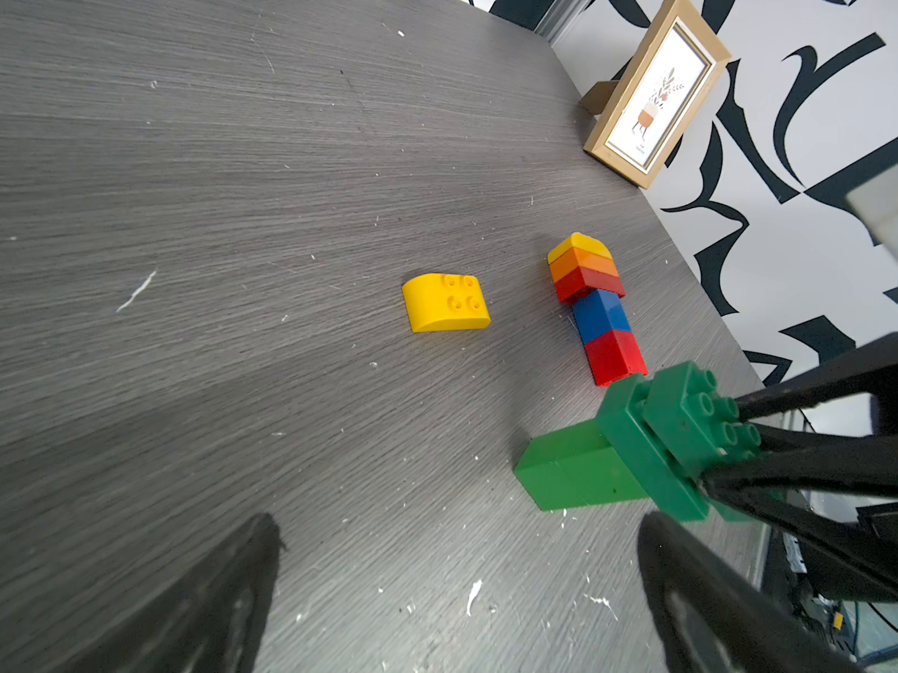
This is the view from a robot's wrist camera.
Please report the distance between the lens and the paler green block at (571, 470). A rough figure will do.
roughly 209 millimeters

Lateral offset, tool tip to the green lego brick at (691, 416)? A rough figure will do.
right by 100 millimeters

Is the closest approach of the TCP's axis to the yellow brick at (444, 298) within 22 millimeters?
yes

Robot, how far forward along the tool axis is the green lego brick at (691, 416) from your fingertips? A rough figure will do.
roughly 62 millimeters

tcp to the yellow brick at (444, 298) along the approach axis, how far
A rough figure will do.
roughly 163 millimeters

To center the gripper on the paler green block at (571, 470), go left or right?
right

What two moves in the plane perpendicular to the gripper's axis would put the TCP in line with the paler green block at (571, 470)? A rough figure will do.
right by 66 millimeters, down by 74 millimeters

